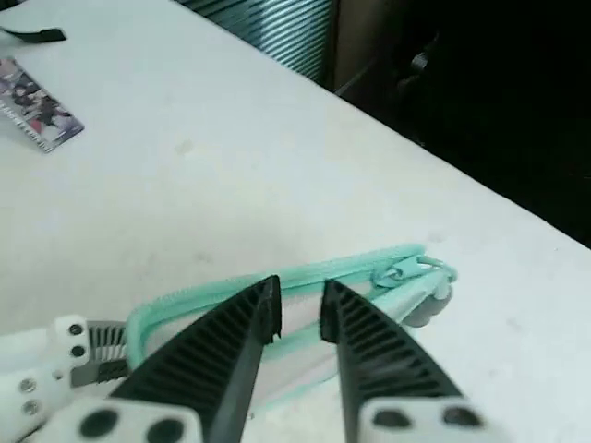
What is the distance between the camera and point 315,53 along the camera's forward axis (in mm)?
1333

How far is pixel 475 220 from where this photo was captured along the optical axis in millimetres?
475

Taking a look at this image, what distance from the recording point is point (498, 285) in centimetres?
42.6

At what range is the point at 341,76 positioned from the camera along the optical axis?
5.015 ft

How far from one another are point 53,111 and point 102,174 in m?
0.091

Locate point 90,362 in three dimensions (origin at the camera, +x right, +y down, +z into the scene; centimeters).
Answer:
(-9.7, 6.4, 19.0)

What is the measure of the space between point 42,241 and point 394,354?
385 millimetres

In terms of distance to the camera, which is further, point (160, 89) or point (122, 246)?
point (160, 89)

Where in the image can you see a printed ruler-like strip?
(36, 115)

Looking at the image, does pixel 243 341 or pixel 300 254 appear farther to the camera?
pixel 300 254

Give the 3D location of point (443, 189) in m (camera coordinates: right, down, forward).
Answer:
(0.166, -0.039, 0.497)

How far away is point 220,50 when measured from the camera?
1.958 feet

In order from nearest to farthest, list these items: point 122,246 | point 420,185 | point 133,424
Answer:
1. point 133,424
2. point 122,246
3. point 420,185

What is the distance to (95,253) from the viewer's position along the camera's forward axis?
38.2cm

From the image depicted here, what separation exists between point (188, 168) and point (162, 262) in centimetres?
12.1

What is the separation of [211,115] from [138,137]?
0.299ft

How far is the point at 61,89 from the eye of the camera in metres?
0.497

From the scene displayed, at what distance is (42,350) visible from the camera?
17.9 centimetres
